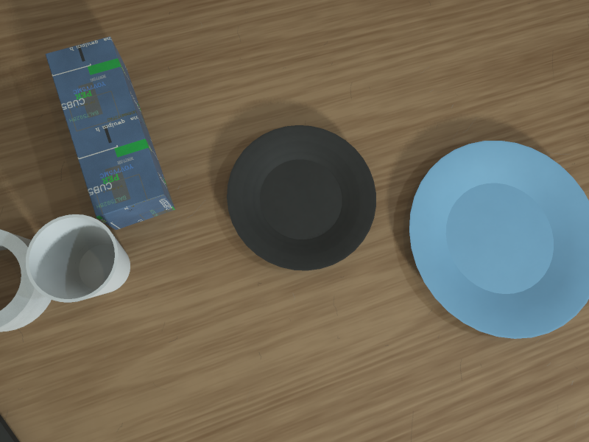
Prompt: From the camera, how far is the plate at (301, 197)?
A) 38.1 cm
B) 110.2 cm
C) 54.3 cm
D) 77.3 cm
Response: C

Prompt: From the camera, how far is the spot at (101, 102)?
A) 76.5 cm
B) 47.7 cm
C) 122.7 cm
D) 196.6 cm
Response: B

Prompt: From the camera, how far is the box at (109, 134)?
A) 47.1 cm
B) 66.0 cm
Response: A

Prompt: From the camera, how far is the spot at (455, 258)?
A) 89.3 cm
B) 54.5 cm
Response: B

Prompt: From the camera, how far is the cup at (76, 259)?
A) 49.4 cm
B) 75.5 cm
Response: A

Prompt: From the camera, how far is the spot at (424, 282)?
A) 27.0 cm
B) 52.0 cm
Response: B

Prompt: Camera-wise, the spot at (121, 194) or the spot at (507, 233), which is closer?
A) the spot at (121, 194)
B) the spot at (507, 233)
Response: A

